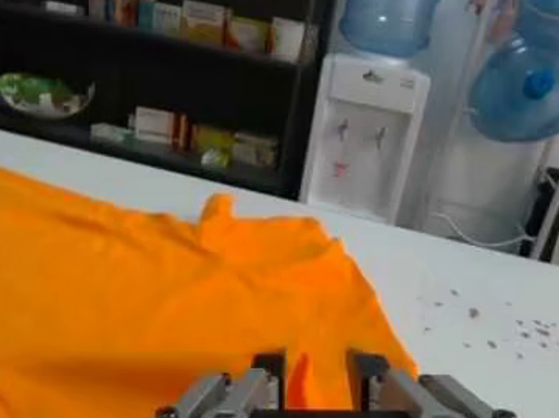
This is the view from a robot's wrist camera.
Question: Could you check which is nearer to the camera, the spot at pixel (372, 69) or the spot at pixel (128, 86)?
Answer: the spot at pixel (372, 69)

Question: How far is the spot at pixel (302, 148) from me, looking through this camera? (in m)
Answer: 1.80 m

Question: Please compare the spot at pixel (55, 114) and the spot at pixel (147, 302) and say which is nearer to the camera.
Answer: the spot at pixel (147, 302)

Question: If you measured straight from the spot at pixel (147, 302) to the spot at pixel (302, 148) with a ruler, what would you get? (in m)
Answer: 1.48 m

